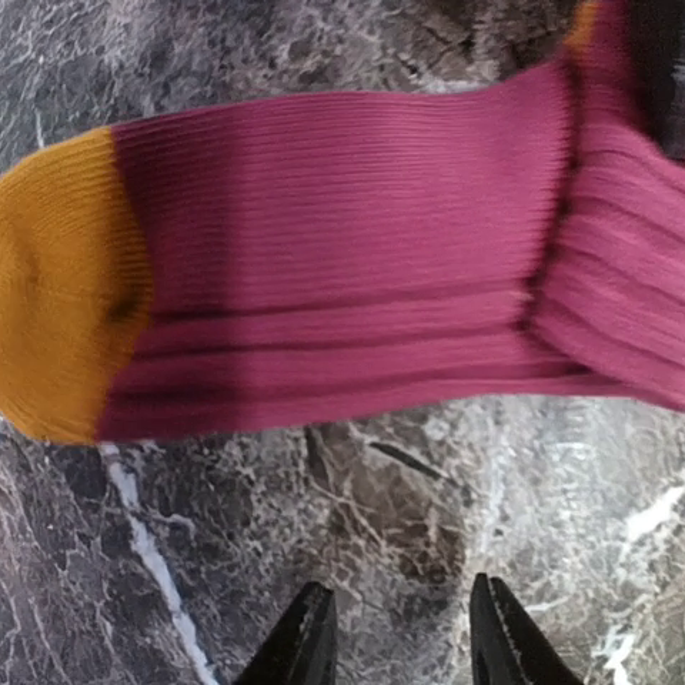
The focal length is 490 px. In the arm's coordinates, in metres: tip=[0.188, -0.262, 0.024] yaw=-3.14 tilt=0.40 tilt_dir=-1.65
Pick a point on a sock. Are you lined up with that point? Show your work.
Sock: at (293, 260)
Where the gripper would land: (400, 579)
Offset right in the picture ≈ -0.020 m
Offset up in the picture ≈ 0.070 m
Picture right, in the arm's axes = (cos(yaw), sin(yaw)) = (cos(-3.14), sin(-3.14)) = (-1.000, -0.002)
Picture up, in the arm's axes = (-sin(yaw), cos(yaw)) = (0.002, -1.000)
Move = offset right * picture right + offset up * picture up = -0.020 * (-1.000, -0.002) + 0.070 * (0.002, -1.000) = (0.020, -0.070) m
Target = tip + move = (0.188, -0.262) + (0.020, -0.070) = (0.208, -0.332) m
Distance to move = sqrt(0.020^2 + (-0.070)^2) = 0.073 m
Lined up (within 0.02 m)? 0.073 >= 0.02, so no
